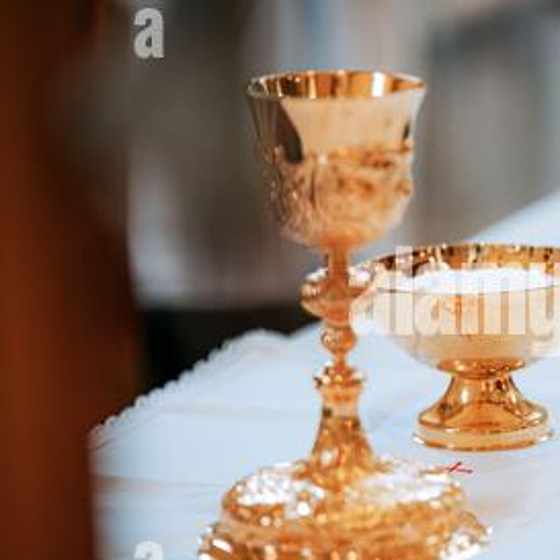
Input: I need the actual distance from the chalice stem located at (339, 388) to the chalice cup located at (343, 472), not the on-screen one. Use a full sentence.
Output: From the chalice stem located at (339, 388) to the chalice cup located at (343, 472) it is 0.040 m.
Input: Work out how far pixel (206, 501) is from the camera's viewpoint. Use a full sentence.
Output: In this image, the depth of pixel (206, 501) is roughly 1.132 m.
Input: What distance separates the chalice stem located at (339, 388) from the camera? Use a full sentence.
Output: The distance from the camera to the chalice stem located at (339, 388) is 1.072 m.
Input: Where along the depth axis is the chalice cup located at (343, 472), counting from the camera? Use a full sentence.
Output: The chalice cup located at (343, 472) appears at a camera distance of 1.079 m.
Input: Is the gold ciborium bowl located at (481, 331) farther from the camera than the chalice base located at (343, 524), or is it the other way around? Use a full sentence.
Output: For the gold ciborium bowl located at (481, 331) versus the chalice base located at (343, 524), the deeper object is the gold ciborium bowl.
